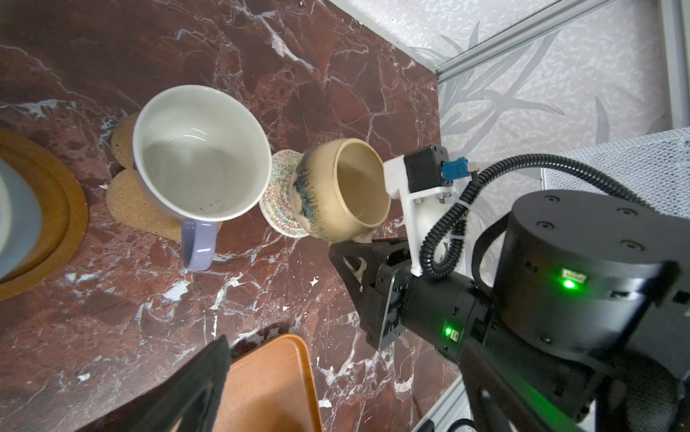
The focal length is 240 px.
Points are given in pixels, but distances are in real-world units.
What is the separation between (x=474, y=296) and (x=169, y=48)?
1.104ft

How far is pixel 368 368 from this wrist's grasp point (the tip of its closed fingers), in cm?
35.5

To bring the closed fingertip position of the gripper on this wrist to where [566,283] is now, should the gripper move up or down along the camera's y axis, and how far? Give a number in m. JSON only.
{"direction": "up", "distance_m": 0.024}

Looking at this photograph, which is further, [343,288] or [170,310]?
[343,288]

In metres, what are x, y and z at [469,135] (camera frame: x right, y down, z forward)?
(0.325, -0.192, 0.629)

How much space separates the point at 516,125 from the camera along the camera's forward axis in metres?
0.553

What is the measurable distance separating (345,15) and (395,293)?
425 millimetres

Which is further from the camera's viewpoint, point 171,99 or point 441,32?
point 441,32

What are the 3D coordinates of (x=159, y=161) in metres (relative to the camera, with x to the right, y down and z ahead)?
(-0.168, -0.046, 0.221)

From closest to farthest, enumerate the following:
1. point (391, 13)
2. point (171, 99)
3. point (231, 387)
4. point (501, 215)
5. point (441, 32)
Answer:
point (171, 99), point (231, 387), point (391, 13), point (441, 32), point (501, 215)

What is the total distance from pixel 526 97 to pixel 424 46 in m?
0.252

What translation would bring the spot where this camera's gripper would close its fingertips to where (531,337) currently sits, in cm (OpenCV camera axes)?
(9.7, 0.8, 3.0)

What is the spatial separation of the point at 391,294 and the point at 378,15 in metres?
0.514

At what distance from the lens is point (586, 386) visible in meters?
0.123

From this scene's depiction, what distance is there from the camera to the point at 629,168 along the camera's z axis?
16.56 inches

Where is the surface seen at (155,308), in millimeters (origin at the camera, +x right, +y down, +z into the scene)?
(-170, 78, 218)

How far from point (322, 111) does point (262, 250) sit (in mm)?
205

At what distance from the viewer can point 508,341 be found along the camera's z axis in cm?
14.6

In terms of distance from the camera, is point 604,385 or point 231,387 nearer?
point 604,385

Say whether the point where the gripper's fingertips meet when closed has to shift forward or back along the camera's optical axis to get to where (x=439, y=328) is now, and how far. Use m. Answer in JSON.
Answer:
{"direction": "forward", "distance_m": 0.079}

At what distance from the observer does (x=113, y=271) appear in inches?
7.92

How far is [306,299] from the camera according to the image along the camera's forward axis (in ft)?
1.062

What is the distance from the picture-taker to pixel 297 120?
0.327 m

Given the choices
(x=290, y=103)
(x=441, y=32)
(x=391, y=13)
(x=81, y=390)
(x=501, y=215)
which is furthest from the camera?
(x=501, y=215)

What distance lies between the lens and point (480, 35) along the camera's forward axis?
0.549 m

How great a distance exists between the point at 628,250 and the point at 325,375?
340 millimetres

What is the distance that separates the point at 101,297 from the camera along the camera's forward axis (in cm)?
19.6
